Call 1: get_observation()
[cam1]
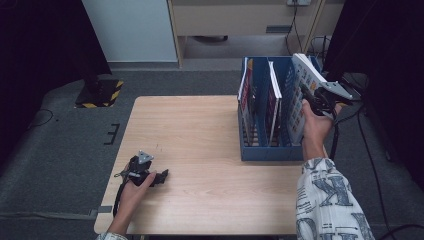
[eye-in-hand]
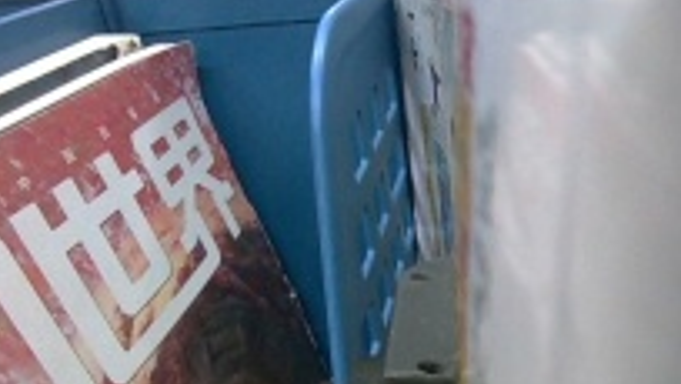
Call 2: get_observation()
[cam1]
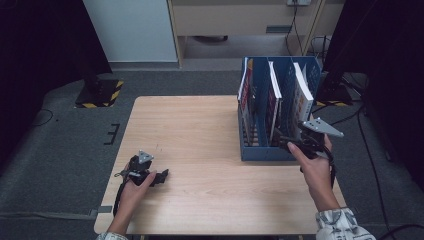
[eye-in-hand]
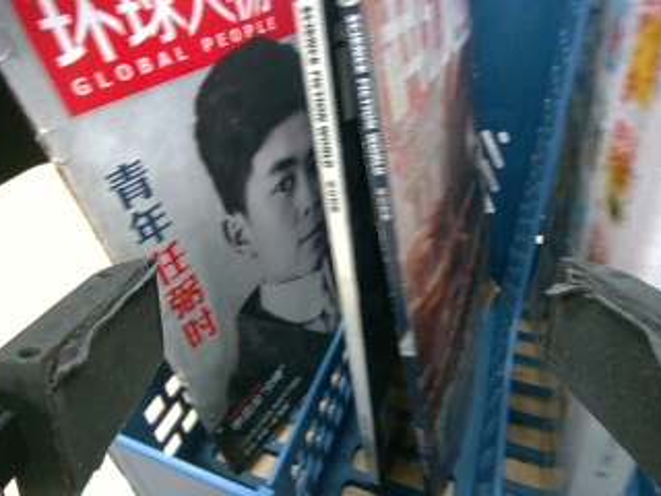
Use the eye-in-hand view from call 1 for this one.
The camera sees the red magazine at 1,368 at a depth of 5.1 inches.
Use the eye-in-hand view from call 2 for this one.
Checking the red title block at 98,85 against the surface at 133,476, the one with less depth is the red title block at 98,85.
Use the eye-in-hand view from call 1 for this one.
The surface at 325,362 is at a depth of 9.7 inches.
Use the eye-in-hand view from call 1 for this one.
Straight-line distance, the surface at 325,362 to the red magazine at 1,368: 5.2 inches.
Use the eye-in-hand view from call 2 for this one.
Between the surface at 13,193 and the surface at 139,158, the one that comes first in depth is the surface at 139,158.
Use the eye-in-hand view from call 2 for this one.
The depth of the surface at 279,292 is 10.6 inches.
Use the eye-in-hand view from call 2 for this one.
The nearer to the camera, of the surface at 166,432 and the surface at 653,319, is the surface at 653,319.
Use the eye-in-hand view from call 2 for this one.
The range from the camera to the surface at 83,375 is 2.6 inches.
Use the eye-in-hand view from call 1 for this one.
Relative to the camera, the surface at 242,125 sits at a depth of 8.8 inches.
